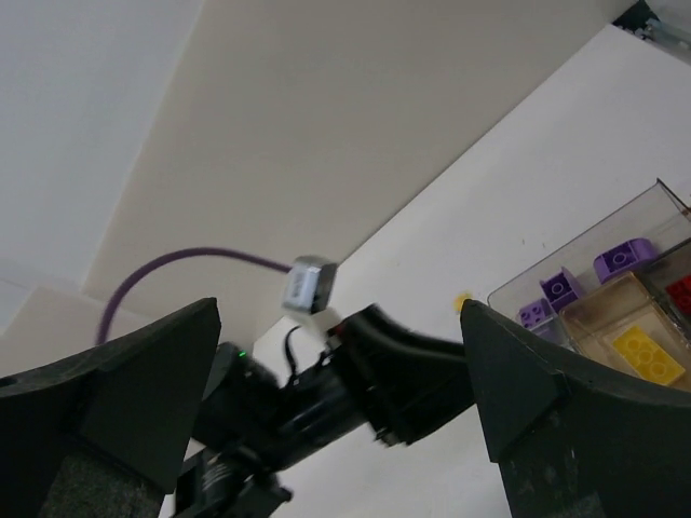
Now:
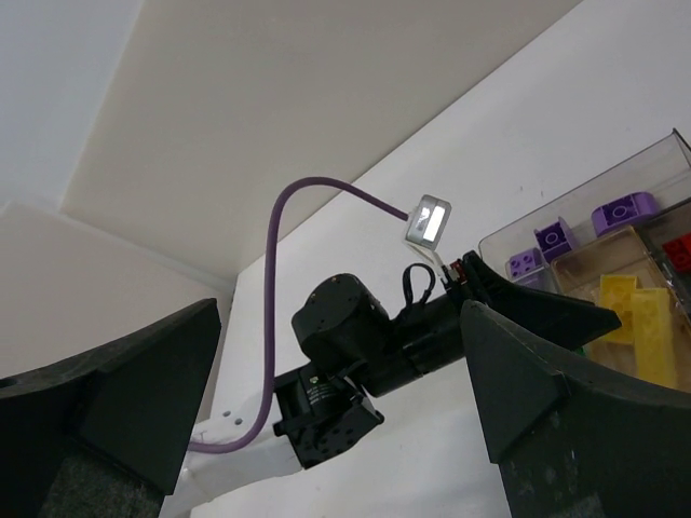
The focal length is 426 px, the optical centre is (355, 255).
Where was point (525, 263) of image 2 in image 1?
[534, 315]
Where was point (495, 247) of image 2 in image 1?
[504, 300]
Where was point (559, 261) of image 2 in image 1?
[567, 311]
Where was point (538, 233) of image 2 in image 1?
[544, 284]
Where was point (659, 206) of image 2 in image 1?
[656, 251]
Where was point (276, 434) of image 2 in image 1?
moved
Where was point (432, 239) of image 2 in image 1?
moved
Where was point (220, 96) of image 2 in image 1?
[232, 175]
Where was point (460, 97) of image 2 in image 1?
[456, 160]
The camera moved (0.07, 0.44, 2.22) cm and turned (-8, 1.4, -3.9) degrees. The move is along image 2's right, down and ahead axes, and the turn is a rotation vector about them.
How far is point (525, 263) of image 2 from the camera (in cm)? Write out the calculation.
Match in image 1: (534, 315)
Lens distortion: small
Without the rotation = (534, 315) rotated by (8, -1.4, 3.9) degrees = (517, 266)
Parallax in x = 517 - 525 = -8 px, too small to triangulate
Depth ≈ 50.6 cm
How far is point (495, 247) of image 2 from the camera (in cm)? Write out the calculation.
Match in image 1: (504, 300)
Lens distortion: small
Without the rotation = (504, 300) rotated by (8, -1.4, 3.9) degrees = (490, 250)
Parallax in x = 490 - 495 = -5 px, too small to triangulate
Depth ≈ 53.7 cm
